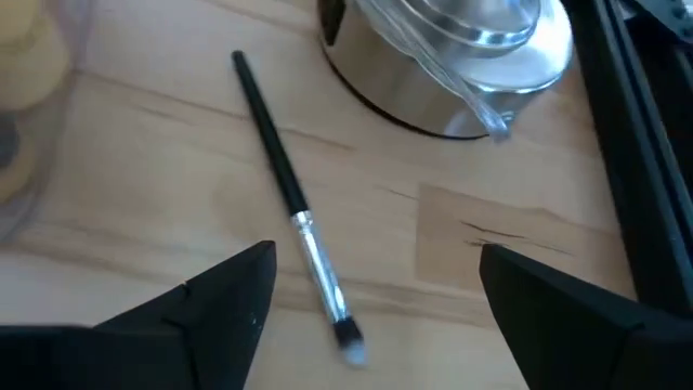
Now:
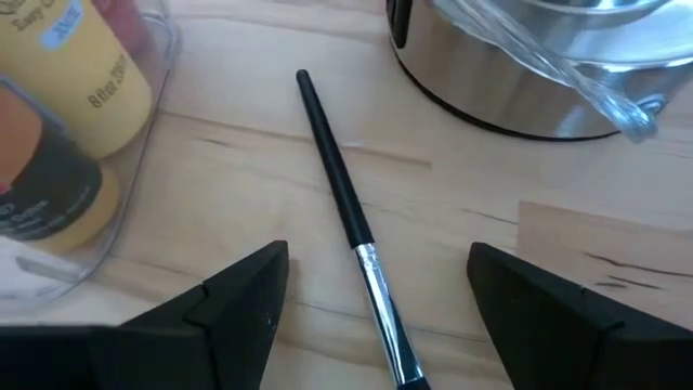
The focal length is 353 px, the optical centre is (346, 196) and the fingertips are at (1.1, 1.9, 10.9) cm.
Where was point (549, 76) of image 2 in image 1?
[449, 88]
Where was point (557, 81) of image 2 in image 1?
[453, 93]
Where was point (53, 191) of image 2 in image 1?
out of view
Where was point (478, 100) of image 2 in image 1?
[391, 98]
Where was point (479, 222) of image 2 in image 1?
[389, 197]
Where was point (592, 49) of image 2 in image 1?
[473, 72]
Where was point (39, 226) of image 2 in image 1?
out of view
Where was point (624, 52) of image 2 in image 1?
[492, 78]
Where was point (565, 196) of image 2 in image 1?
[451, 180]
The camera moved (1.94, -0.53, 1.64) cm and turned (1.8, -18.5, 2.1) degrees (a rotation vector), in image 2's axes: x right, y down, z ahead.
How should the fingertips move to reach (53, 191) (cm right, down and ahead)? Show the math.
In image 1: out of view, so can't triangulate
Depth ≈ 9.8 cm
Right of the camera = (x - centre x) · depth / focal length = (53 - 346) · 9.8 / 353 = -8.1 cm
Down from the camera = (y - centre y) · depth / focal length = (191 - 196) · 9.8 / 353 = -0.1 cm
From the fingertips = (right, down, depth) - fingertips = (-8.1, -0.1, 9.8) - (1.1, 1.9, 10.9) = (-9.2, -2.0, -1.1) cm
Between the fingers? no
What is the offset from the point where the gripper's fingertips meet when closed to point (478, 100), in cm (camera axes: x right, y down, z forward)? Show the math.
In image 1: (391, 98)
Lens distortion: small
Without the rotation = (391, 98) rotated by (-1.8, 18.5, -2.1) degrees = (511, 97)
Shift in x = 511 - 478 = 33 px
Pixels from centre = 511 - 346 = 165 px
Depth = (focal length · move right - pixels from centre · move ahead) / shift = (353 · 1.94 - 165 · 1.64) / 33 = (684.82 - 270.6) / 33 = 414.22 / 33 = 12.6 cm
Right of the camera = (x - centre x) · depth / focal length = (478 - 346) · 12.6 / 353 = 4.7 cm
Down from the camera = (y - centre y) · depth / focal length = (100 - 196) · 12.6 / 353 = -3.4 cm
From the fingertips = (right, down, depth) - fingertips = (4.7, -3.4, 12.6) - (1.1, 1.9, 10.9) = (3.6, -5.3, 1.7) cm
Between the fingers? no
